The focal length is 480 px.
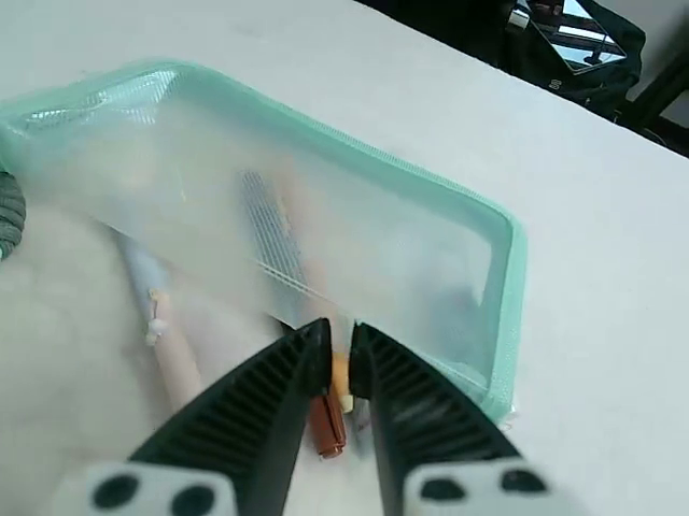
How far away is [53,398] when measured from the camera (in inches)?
6.78

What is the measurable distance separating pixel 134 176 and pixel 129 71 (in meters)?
0.072

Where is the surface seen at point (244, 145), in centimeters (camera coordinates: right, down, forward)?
(-6.1, -6.3, 27.2)

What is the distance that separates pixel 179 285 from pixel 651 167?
0.381 m

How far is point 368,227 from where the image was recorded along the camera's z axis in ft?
0.889

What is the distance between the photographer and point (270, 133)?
0.282 m

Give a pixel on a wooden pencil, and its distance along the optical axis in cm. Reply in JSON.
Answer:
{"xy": [326, 421], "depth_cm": 19.3}

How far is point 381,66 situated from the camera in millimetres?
348

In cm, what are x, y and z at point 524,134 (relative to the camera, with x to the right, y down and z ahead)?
(12.6, -9.1, 36.0)

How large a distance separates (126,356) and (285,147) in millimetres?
146

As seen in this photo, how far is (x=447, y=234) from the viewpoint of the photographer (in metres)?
0.288

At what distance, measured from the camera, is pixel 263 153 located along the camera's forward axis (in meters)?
0.274

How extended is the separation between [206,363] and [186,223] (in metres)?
0.072

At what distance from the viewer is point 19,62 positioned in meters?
0.244

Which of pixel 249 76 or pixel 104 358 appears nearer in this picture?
pixel 104 358

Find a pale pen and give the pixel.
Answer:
[162, 328]

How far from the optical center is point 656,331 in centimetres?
29.3

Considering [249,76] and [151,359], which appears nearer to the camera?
[151,359]

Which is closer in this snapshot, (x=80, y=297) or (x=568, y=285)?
(x=80, y=297)
